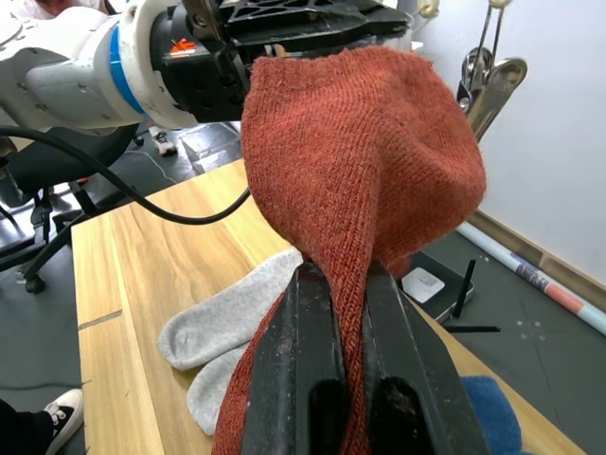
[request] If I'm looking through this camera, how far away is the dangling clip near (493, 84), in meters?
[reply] 0.184
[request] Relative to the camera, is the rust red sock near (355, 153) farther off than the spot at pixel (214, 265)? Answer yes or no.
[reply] no
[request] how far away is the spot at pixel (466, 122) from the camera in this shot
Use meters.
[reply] 0.125
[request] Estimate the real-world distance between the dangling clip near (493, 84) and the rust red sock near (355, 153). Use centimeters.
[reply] 13.9
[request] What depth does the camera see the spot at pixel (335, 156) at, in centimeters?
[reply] 8.7
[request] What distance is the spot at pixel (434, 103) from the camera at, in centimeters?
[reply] 11.8
